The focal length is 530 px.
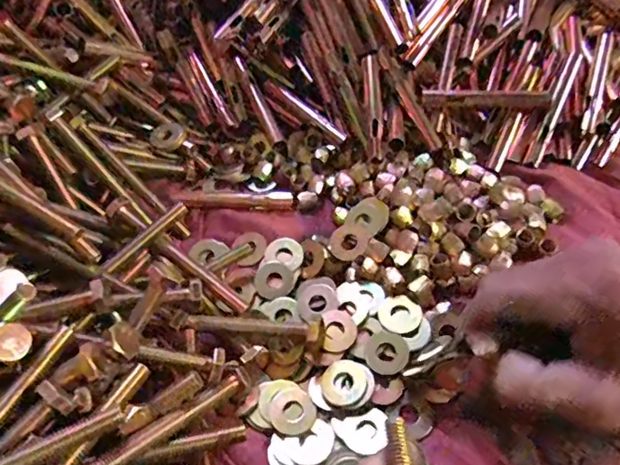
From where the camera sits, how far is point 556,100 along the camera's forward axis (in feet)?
1.19

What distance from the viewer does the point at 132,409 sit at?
0.23 metres

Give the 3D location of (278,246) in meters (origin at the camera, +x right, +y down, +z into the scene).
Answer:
(-0.020, 0.009, 0.339)

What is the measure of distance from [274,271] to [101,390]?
126 millimetres

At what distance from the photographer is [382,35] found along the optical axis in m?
0.39

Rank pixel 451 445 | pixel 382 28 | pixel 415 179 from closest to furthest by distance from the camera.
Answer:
pixel 451 445 → pixel 415 179 → pixel 382 28

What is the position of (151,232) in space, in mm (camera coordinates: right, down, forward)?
(-92, 0, 309)

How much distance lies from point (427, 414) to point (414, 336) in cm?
4.1

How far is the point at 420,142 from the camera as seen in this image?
37.8 centimetres

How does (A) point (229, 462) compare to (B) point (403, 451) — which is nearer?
(B) point (403, 451)

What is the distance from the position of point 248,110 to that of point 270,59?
0.04m

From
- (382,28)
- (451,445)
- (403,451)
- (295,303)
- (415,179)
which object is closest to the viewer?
(403,451)

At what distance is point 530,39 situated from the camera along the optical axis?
0.39 meters

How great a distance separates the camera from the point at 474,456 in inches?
10.40

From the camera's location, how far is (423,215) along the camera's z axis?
32.9cm

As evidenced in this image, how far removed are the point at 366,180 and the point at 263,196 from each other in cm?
7.1

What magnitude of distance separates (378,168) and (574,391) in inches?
7.30

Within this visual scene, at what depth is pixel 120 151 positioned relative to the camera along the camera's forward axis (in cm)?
37.8

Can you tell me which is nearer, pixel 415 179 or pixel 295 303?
pixel 295 303

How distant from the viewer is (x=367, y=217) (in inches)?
13.10

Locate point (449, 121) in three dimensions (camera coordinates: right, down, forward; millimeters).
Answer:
(102, -81, 386)

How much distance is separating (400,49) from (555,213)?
0.16 m
